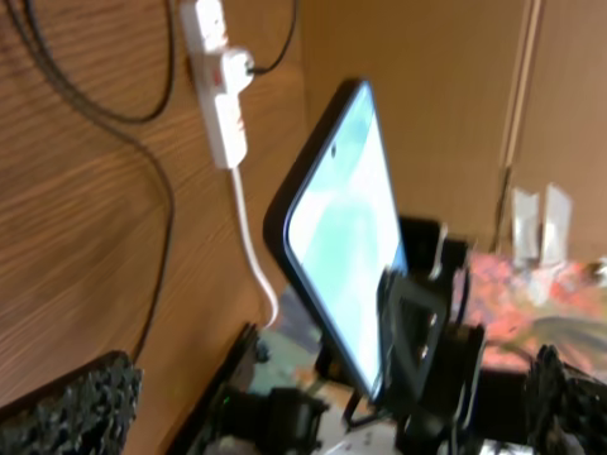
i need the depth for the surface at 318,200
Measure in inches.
5.1 inches
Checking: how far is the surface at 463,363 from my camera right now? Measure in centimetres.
25.1 centimetres
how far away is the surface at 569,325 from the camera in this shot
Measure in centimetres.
97.3 centimetres
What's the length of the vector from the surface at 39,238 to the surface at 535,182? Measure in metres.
0.857 metres
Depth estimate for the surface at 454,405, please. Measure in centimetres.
22.6 centimetres
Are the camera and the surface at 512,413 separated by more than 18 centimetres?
Yes
